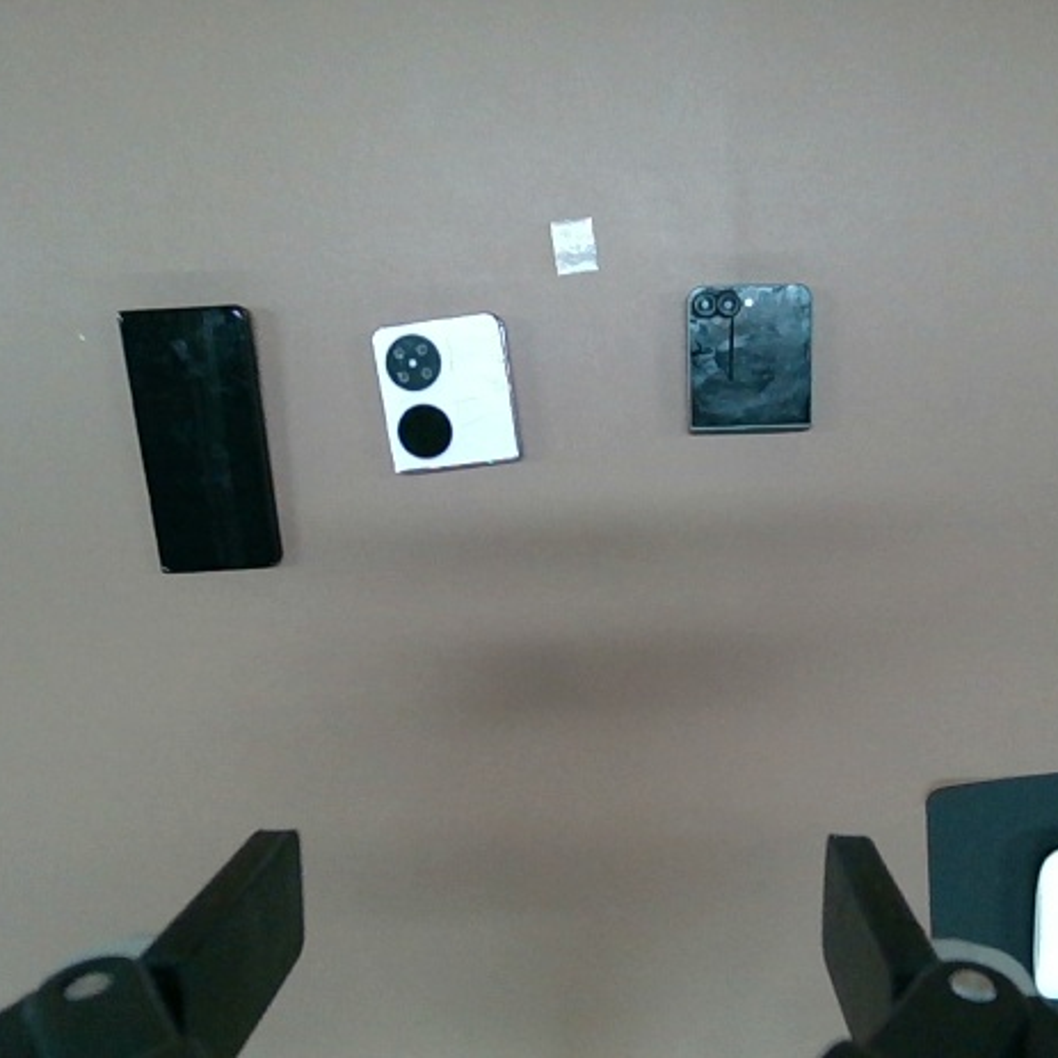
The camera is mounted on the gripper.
Query: To set a cup down as far from the black flip phone as possible, which side of the image should it go on, left or right? Return JSON.
Result: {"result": "left"}
Query: Sorting the image centre and the black flip phone by x descending, which comes first, the object or the centre? Return JSON.
Result: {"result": "the object"}
